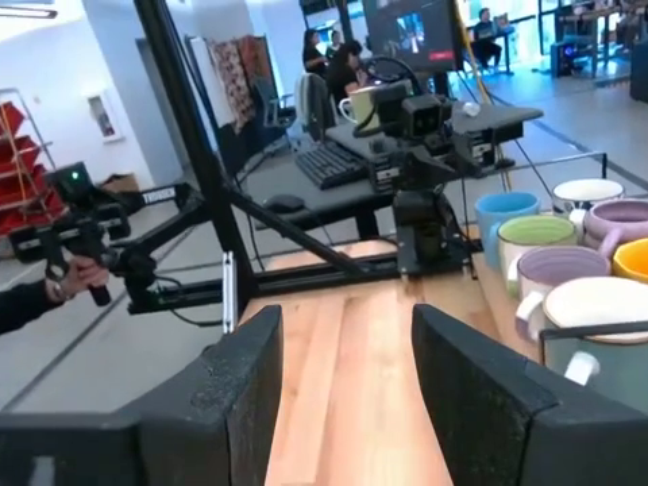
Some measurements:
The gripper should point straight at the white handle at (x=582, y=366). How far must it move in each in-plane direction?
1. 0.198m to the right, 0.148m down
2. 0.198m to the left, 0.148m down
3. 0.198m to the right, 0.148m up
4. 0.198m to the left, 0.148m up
1
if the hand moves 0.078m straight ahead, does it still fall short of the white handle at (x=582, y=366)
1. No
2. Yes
2
